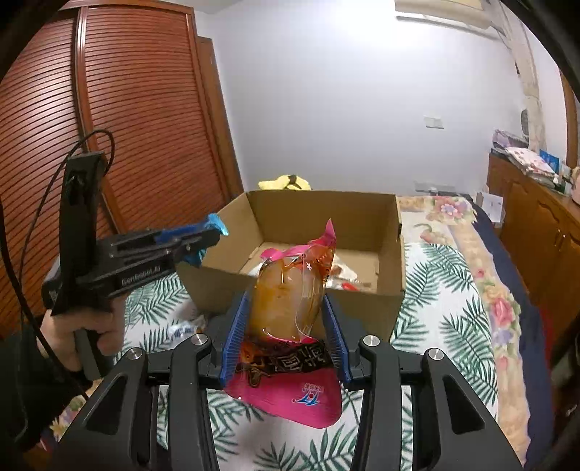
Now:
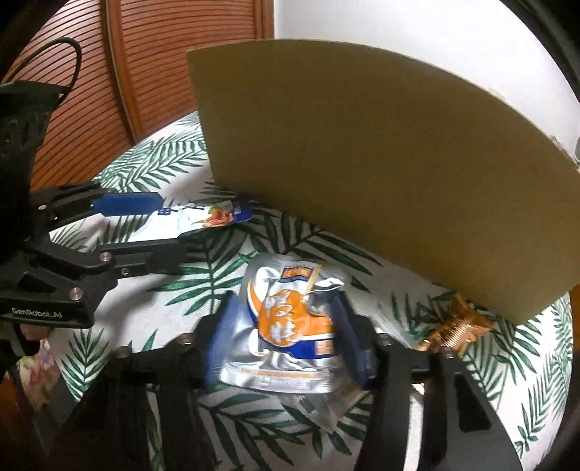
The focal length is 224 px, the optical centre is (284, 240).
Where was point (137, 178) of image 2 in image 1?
[153, 306]
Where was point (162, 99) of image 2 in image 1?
[148, 224]
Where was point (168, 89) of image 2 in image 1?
[151, 215]
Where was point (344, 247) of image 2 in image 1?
hidden
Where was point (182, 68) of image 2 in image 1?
[158, 195]
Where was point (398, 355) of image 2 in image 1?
on the gripper
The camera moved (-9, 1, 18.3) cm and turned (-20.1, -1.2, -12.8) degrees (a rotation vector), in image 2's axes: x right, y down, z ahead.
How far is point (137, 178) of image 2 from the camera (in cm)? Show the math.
In image 1: (153, 306)
Lens distortion: too large to triangulate
Estimated depth ~ 21.2 cm
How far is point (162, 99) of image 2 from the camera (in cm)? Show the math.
In image 1: (148, 224)
Lens distortion: too large to triangulate
Estimated depth ~ 56.2 cm
